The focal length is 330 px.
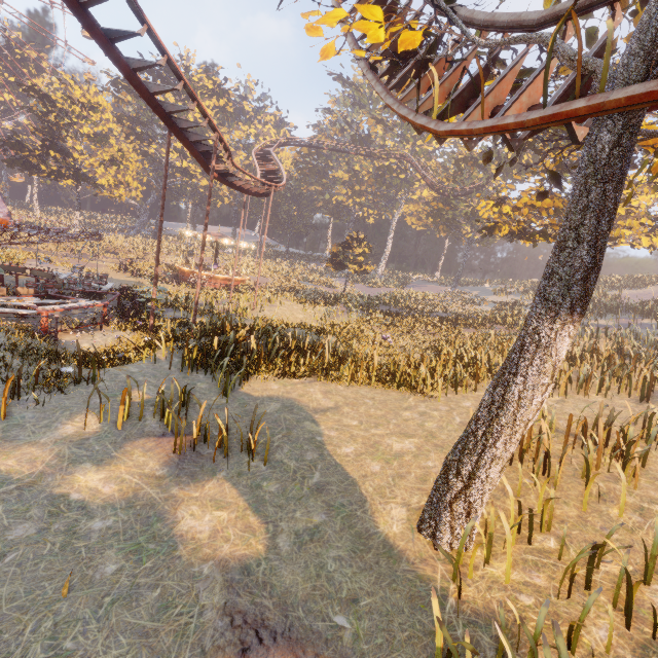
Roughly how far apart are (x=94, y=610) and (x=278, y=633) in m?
2.24

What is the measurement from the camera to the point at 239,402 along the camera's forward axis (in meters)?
9.87

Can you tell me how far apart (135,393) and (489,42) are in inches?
436

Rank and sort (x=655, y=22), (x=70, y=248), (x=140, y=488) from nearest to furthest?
(x=655, y=22), (x=140, y=488), (x=70, y=248)

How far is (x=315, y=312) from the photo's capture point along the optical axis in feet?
94.1

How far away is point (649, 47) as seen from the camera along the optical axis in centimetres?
358

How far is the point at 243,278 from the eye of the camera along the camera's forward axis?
118 feet

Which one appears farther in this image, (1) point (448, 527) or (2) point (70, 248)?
(2) point (70, 248)

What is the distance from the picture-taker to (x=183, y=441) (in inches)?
299

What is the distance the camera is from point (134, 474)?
6.31 m

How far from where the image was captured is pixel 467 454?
4902 mm

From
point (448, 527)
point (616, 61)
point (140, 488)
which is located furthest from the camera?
point (616, 61)

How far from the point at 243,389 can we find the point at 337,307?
20581 millimetres

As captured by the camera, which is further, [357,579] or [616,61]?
[616,61]

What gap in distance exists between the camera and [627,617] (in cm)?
414

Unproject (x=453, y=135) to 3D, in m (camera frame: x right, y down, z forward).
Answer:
(2.19, -3.40, 5.77)

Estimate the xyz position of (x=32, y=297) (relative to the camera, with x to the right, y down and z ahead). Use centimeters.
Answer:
(-1375, -145, 1525)

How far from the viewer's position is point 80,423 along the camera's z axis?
24.2 feet

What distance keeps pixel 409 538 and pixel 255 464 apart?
3465 mm

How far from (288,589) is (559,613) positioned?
3.62 meters

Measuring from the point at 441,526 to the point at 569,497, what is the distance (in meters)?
3.33

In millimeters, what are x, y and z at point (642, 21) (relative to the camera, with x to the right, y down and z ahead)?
(3470, -3413, 3646)

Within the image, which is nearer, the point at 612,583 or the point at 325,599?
the point at 325,599
